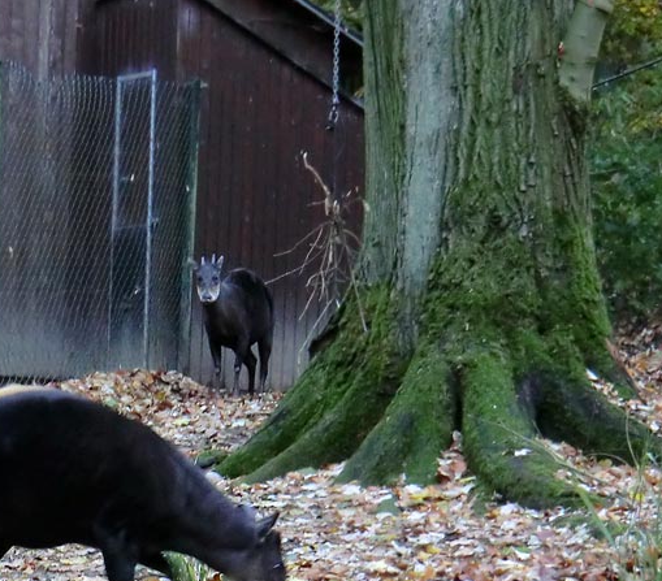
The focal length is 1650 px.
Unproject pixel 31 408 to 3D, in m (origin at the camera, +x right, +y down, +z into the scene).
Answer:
(-1.21, 0.48, 6.67)

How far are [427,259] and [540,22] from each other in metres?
1.45

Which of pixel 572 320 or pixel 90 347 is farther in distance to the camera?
pixel 90 347

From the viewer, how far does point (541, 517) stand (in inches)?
299

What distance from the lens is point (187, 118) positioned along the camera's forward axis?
1618 centimetres

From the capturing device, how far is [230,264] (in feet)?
56.7

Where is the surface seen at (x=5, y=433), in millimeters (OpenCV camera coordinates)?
(-1305, 575, 6595)

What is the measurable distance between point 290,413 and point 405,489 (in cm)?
133

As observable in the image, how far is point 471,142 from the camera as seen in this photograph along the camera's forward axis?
29.2ft

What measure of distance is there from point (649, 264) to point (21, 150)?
6153 millimetres

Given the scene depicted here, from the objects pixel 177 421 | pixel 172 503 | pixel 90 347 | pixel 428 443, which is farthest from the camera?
pixel 90 347

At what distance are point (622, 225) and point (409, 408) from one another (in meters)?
8.29

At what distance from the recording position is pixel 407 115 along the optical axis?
30.0 feet

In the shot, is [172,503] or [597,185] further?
[597,185]

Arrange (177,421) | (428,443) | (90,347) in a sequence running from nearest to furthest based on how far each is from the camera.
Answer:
(428,443) < (177,421) < (90,347)

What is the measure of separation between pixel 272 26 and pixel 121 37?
2.49 meters

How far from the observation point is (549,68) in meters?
9.08

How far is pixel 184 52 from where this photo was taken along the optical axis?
16.6 metres

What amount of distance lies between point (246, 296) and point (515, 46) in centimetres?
790

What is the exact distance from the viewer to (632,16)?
61.3ft

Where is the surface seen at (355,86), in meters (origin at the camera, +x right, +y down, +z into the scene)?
(0.31, -2.56, 20.74)

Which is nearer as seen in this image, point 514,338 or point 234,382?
point 514,338

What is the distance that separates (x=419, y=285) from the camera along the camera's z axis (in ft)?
29.4
